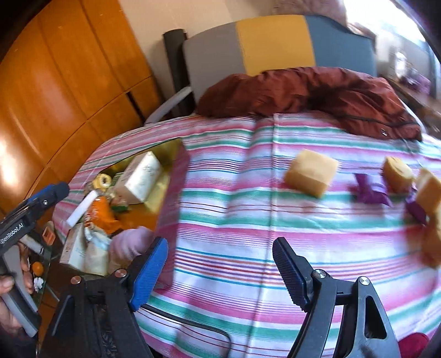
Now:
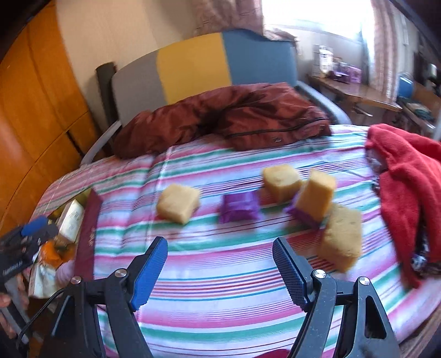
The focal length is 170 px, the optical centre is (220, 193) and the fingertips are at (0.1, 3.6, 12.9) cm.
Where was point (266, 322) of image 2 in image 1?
[403, 306]
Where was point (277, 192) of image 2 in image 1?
[400, 182]
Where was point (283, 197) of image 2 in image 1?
[403, 188]
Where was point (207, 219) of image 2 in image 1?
[341, 197]
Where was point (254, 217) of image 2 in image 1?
[387, 202]
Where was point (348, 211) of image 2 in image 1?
out of view
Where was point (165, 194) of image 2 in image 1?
[301, 158]
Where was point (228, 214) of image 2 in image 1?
[365, 195]
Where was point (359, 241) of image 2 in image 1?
out of view
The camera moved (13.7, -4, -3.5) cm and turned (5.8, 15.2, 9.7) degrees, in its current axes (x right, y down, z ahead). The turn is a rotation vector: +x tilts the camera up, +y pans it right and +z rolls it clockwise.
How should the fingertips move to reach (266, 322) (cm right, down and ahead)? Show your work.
Match in image 1: (403, 306)
Lens distortion: too large to triangulate
Estimated depth: about 15.2 cm
Right of the camera: about 5.6 cm
Down from the camera: about 15.4 cm
From the fingertips = (right, down, depth) - fingertips = (5.6, 15.4, 15.2) - (0.1, 3.6, 12.9) = (5.5, 11.8, 2.3) cm
If I closed now, would that point be between the fingertips? no
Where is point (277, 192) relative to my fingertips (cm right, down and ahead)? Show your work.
Match in image 1: (400, 182)
Lens distortion: too large to triangulate
Estimated depth: about 25.3 cm
Right of the camera: about 8.9 cm
Down from the camera: about -0.2 cm
From the fingertips = (right, down, depth) - fingertips = (8.9, -0.2, 25.3) - (0.1, 3.6, 12.9) = (8.8, -3.8, 12.4) cm
If I closed now, would that point be between the fingertips? no
